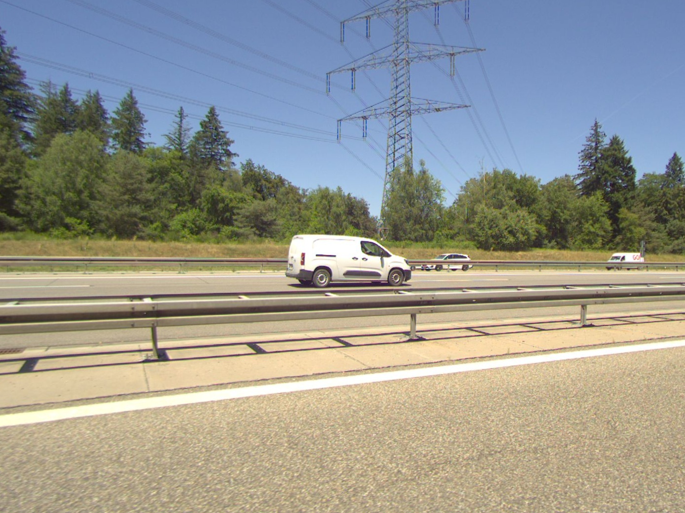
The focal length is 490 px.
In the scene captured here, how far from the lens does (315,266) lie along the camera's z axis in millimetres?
17013

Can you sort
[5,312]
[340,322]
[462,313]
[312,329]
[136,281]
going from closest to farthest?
[5,312], [312,329], [340,322], [462,313], [136,281]

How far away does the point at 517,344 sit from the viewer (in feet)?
23.5

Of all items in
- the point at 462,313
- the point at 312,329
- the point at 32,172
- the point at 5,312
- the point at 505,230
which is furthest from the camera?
the point at 505,230

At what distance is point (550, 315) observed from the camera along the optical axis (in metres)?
10.3

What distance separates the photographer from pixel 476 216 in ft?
249

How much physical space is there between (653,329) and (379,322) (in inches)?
198

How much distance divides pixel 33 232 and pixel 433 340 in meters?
61.5

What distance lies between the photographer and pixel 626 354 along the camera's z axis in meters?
6.62

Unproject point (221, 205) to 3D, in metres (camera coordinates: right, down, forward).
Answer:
(-18.36, -7.62, 76.16)

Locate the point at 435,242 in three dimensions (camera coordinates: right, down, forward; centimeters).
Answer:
(1455, -212, 7489)

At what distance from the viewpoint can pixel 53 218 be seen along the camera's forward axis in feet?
214

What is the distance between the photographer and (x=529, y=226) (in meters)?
77.9

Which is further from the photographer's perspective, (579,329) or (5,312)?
(579,329)

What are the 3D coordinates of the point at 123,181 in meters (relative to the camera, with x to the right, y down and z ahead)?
(-29.40, -9.76, 67.63)

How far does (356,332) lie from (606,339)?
13.3ft

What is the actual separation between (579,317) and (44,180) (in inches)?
2671

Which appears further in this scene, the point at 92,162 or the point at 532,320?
the point at 92,162

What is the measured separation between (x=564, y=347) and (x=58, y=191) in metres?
70.5

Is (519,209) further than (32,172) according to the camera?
Yes

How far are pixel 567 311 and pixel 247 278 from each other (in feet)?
32.0

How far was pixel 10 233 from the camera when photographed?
55854 millimetres

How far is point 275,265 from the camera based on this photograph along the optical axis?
16.5 m
